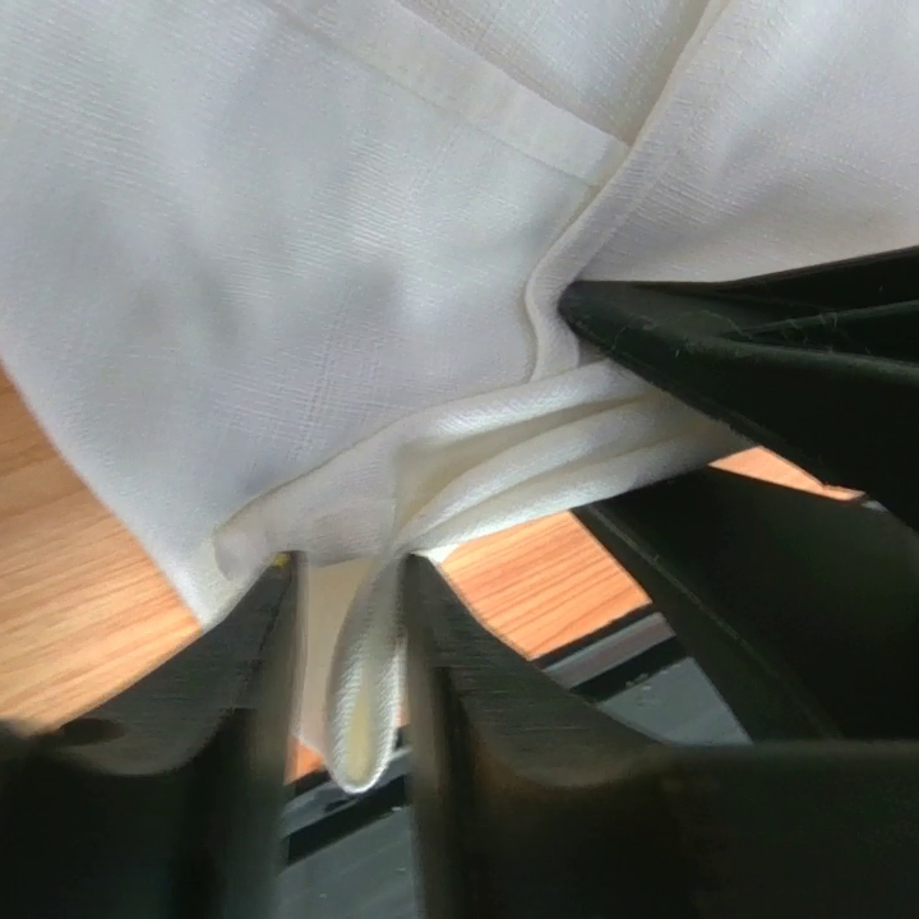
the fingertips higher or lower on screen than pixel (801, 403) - Lower
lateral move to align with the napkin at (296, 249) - Left 0.4 inches
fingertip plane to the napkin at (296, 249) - 1.4 inches
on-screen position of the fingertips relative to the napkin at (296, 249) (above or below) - Below
